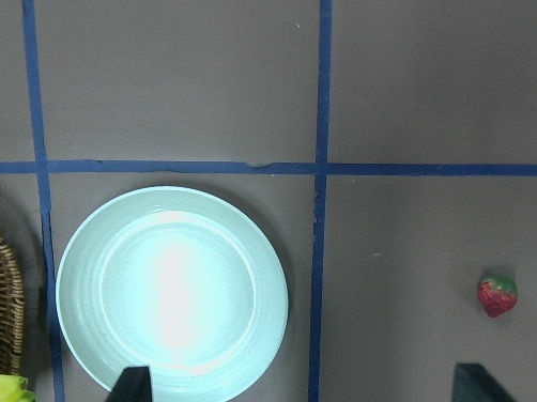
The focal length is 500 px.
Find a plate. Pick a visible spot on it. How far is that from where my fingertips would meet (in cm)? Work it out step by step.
Where the fingertips would meet: at (301, 376), depth ~ 15.9 cm
Plate: at (172, 285), depth ~ 44.0 cm
Ahead = object depth - fingertip depth = 44.0 - 15.9 = 28.1 cm
Right of the fingertips ~ -9.3 cm
Down from the fingertips ~ -1.1 cm
Straight-line distance = sqrt(ahead**2 + right**2 + down**2) = sqrt(28.1**2 + (-9.3)**2 + (-1.1)**2) = 29.6 cm
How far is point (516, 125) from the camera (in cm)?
41.5
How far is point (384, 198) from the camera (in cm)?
42.9
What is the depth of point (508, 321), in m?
0.450
